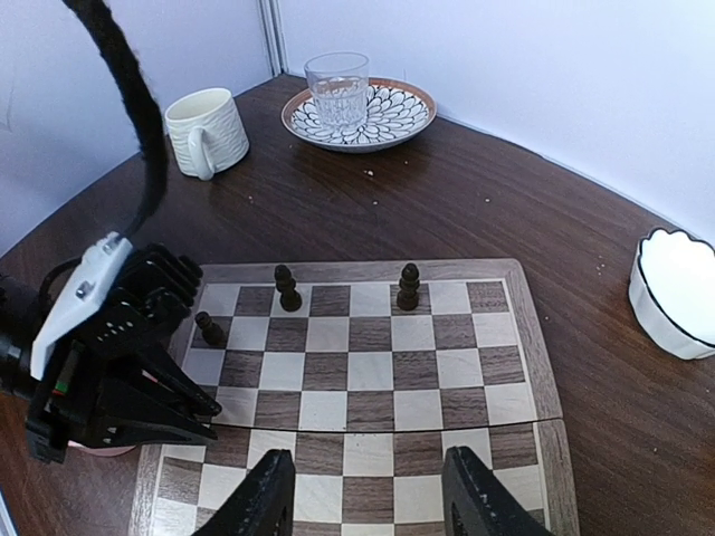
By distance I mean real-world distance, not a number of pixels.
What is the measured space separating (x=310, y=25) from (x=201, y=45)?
20.2 centimetres

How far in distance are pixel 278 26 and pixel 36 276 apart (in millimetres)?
618

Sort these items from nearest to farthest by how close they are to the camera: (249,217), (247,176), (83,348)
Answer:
(83,348) → (249,217) → (247,176)

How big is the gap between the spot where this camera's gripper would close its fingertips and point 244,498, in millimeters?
37

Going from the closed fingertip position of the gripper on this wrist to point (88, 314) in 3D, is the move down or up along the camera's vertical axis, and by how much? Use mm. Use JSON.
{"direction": "up", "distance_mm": 38}

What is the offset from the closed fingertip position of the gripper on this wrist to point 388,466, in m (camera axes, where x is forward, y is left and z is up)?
(0.115, -0.014, -0.067)

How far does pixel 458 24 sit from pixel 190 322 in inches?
18.98

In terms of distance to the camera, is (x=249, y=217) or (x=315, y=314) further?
(x=249, y=217)

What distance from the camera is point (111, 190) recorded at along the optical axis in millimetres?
460

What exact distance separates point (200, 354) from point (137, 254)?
6.52 inches

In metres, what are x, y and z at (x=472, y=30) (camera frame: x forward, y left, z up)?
(0.426, -0.146, 0.313)

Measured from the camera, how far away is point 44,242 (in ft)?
1.310

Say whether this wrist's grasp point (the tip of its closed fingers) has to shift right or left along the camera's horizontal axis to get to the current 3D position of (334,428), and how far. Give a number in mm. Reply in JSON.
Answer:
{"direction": "left", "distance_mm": 20}

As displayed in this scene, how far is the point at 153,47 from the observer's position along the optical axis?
49.6 centimetres

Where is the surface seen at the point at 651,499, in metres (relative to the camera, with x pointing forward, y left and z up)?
(0.185, -0.213, -0.173)

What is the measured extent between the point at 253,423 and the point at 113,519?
146 mm

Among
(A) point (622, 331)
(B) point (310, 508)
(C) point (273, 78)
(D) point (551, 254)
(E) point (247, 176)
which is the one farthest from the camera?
(C) point (273, 78)

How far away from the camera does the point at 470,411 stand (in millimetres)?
226

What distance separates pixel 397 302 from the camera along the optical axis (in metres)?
0.282

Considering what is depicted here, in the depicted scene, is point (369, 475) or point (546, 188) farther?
point (546, 188)

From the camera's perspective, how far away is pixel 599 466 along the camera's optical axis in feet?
0.690

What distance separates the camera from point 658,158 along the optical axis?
0.357 meters

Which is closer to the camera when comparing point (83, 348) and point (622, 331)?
point (83, 348)

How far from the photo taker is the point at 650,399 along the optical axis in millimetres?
236

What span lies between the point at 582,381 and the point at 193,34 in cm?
74.8

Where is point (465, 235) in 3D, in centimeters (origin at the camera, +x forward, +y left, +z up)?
(36.4, -10.1, 3.0)

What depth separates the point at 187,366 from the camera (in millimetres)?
256
